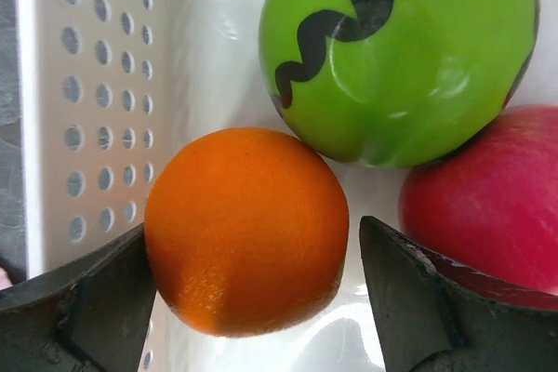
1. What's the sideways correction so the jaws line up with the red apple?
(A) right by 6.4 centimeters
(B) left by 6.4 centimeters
A
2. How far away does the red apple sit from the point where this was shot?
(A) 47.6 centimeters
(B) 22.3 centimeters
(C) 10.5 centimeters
C
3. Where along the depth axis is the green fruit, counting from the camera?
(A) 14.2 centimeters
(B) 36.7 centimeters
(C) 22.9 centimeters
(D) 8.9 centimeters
D
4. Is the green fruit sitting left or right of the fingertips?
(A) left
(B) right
B
